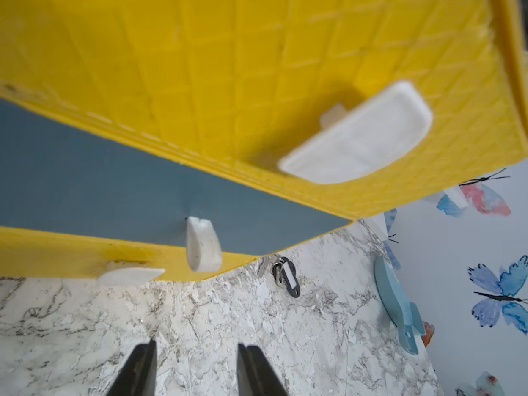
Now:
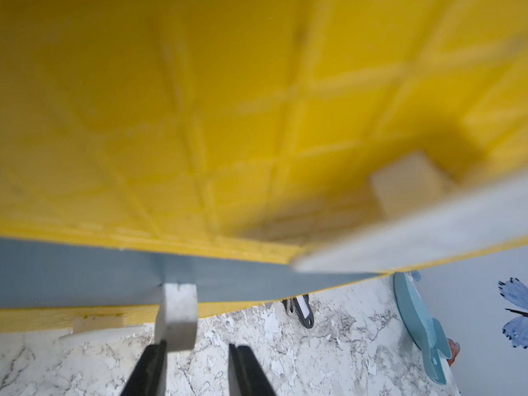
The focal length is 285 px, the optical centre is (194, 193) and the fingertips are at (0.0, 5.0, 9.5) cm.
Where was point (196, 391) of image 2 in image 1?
[199, 337]
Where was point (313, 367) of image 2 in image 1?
[299, 330]
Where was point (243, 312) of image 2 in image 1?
[238, 278]
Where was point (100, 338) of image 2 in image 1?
[122, 281]
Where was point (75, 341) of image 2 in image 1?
[102, 284]
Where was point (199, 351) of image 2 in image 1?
[201, 306]
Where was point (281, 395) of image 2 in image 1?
[271, 350]
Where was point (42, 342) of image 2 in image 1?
[76, 284]
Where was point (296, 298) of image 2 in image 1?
[284, 269]
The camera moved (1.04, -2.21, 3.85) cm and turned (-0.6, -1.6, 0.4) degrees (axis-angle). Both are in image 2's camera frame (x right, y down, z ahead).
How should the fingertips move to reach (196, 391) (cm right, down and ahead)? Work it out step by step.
Same point in image 1: (199, 337)
Lens distortion: small
Corrected for the turn = (199, 337) rotated by (0.6, 1.6, -0.4) degrees = (208, 333)
Parallax in y = 333 - 391 = -58 px
Pixels from centre = 333 - 193 = 140 px
Depth = (focal length * move down - pixels from centre * move ahead) / parallax = (285 * (-2.21) - 140 * 3.85) / (-58) = (-629.85 - 539) / (-58) = -1168.85 / (-58) = 20.2 cm
Right of the camera ~ 0.1 cm
Down from the camera ~ 13.1 cm
From the fingertips = (right, down, depth) - fingertips = (0.1, 13.1, 20.2) - (0.0, 5.0, 9.5) = (0.1, 8.1, 10.7) cm
Is that point where the fingertips would close? no
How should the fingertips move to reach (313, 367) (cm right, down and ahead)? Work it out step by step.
Same point in image 1: (299, 330)
Lens distortion: small
Corrected for the turn = (299, 330) rotated by (0.6, 1.6, -0.4) degrees = (309, 327)
Parallax in y = 327 - 367 = -40 px
Pixels from centre = 327 - 193 = 134 px
Depth = (focal length * move down - pixels from centre * move ahead) / parallax = (285 * (-2.21) - 134 * 3.85) / (-40) = (-629.85 - 515.9) / (-40) = -1145.75 / (-40) = 28.6 cm
Right of the camera ~ 11.9 cm
Down from the camera ~ 16.3 cm
From the fingertips = (right, down, depth) - fingertips = (11.9, 16.3, 28.6) - (0.0, 5.0, 9.5) = (11.9, 11.3, 19.1) cm
Is that point where the fingertips would close? no
